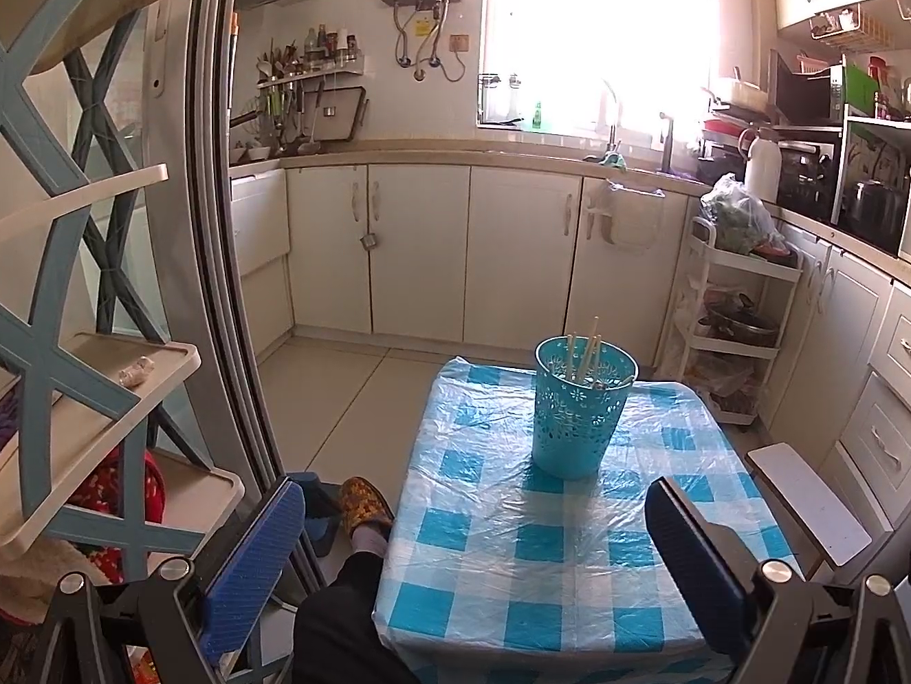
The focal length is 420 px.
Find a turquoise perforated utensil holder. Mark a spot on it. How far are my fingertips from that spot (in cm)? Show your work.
Where the fingertips would meet: at (470, 472), depth ≈ 13.1 cm
Turquoise perforated utensil holder: at (581, 406), depth ≈ 47.9 cm
Forward = object depth − fingertip depth = 47.9 − 13.1 = 34.8 cm
Right of the fingertips ≈ 12.8 cm
Down from the fingertips ≈ 1.6 cm
Total distance = √(forward² + right² + down²) = √(34.8² + 12.8² + 1.6²) = 37.1 cm
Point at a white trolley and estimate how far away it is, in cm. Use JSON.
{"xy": [734, 347], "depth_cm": 114.9}
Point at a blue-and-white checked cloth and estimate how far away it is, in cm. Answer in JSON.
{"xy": [545, 546], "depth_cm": 44.8}
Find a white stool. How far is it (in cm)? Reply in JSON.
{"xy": [811, 504], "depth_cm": 66.2}
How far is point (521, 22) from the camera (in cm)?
144.8
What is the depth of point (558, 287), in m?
1.440
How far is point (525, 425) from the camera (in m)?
0.647
